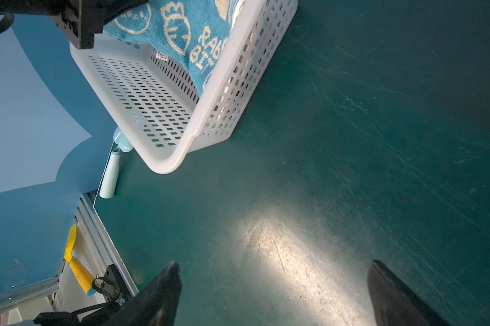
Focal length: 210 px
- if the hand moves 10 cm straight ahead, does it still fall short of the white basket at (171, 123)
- Yes.
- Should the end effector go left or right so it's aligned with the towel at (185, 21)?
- Left.
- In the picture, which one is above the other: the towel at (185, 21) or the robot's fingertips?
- The towel at (185, 21).
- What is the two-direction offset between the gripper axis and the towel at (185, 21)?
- 11.3 cm to the left, then 11.8 cm up.
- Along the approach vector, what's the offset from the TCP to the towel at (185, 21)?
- 27.5 cm.
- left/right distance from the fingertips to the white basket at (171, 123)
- 12.5 cm to the left.
